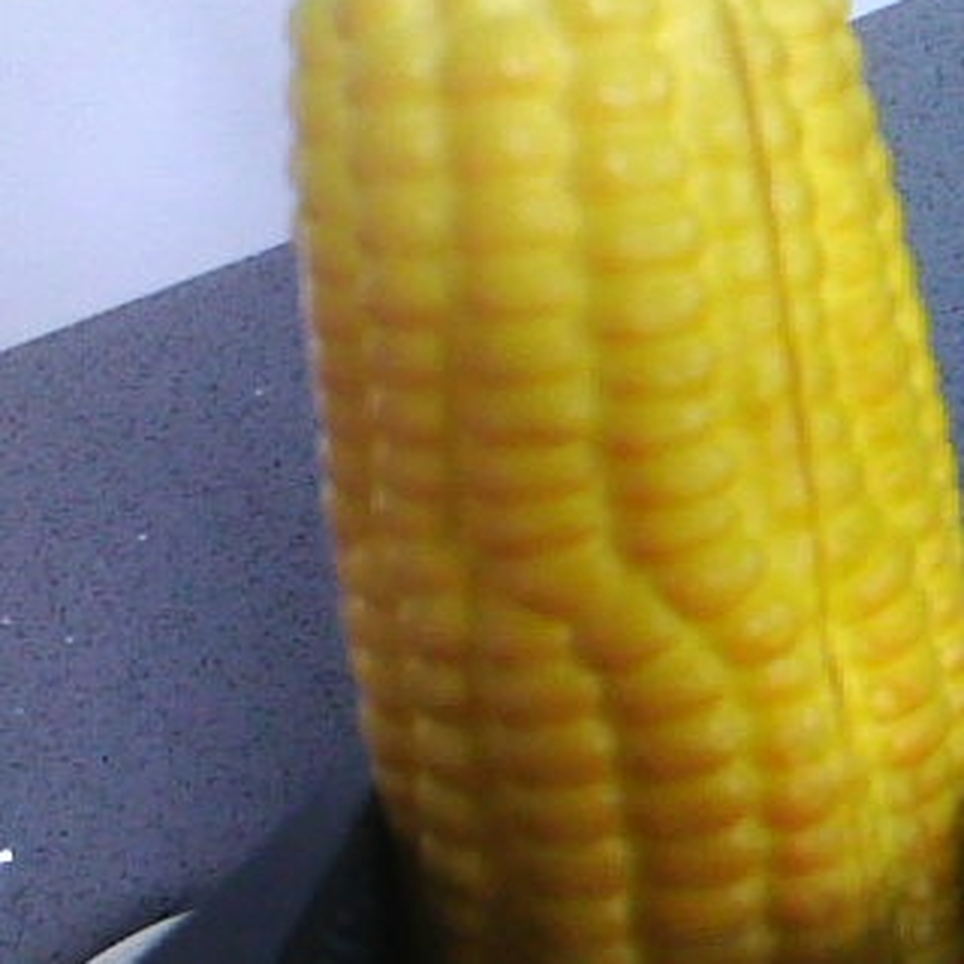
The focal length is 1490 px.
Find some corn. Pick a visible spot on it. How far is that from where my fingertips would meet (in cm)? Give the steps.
Where the fingertips would meet: pixel (695, 827), depth ≈ 12.0 cm
Corn: pixel (646, 513), depth ≈ 8.7 cm
Forward = object depth - fingertip depth = 8.7 - 12.0 = -3.3 cm
Right of the fingertips ≈ -0.3 cm
Down from the fingertips ≈ -2.7 cm
Distance = √(forward² + right² + down²) = √((-3.3)² + (-0.3)² + (-2.7)²) = 4.3 cm
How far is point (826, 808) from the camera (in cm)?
9.2
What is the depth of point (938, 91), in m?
0.610
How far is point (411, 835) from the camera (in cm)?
9.8
